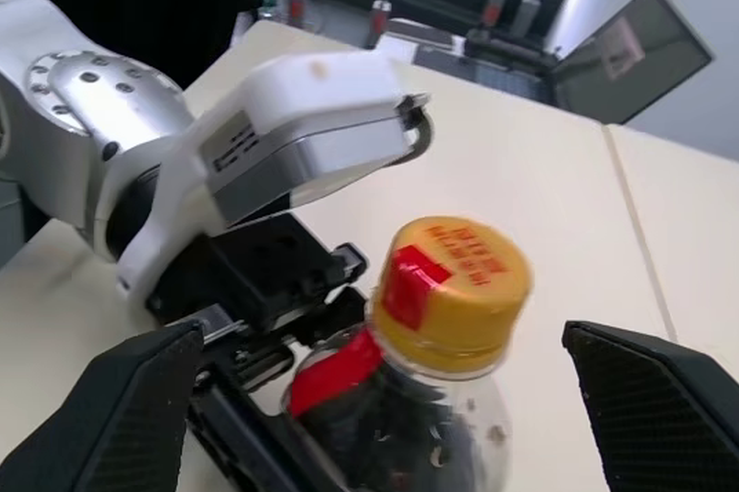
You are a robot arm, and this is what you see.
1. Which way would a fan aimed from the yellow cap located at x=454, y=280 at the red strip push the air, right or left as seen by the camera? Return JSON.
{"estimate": "left"}
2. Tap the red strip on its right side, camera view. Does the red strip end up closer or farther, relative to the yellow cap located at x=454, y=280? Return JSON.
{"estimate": "farther"}
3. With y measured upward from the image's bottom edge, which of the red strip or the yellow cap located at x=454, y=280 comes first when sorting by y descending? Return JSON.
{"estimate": "the yellow cap"}
